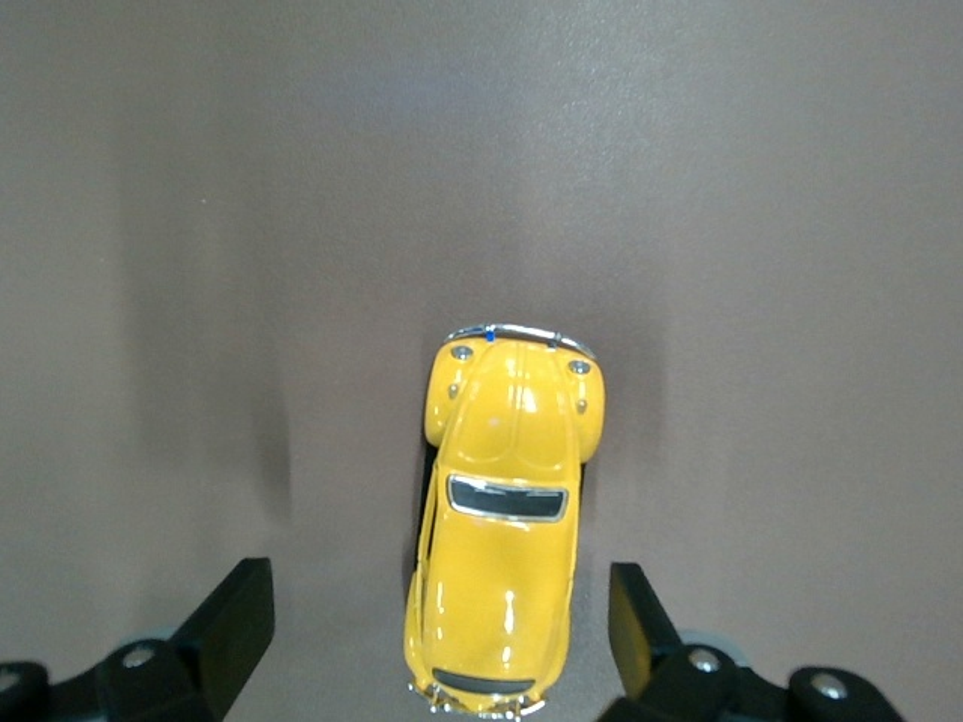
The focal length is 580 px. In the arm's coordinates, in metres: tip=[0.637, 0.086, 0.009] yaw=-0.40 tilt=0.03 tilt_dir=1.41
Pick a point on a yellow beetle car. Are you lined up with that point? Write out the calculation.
Yellow beetle car: at (516, 391)
Spot straight below the gripper: (446, 575)
Gap right in the picture ≈ 0.019 m
Gap up in the picture ≈ 0.055 m
Picture right, in the arm's axes = (cos(yaw), sin(yaw)) = (cos(-0.40), sin(-0.40)) = (0.921, -0.389)
Picture up, in the arm's axes = (-sin(yaw), cos(yaw)) = (0.389, 0.921)
Move = gap right × picture right + gap up × picture up = 0.019 × (0.921, -0.389) + 0.055 × (0.389, 0.921) = (0.039, 0.043) m
New position = tip + move = (0.637, 0.086) + (0.039, 0.043) = (0.676, 0.129) m
Length of the move = √(0.039² + 0.043²) = 0.058 m
Lined up (within 0.02 m)? 0.058 ≥ 0.02, so no
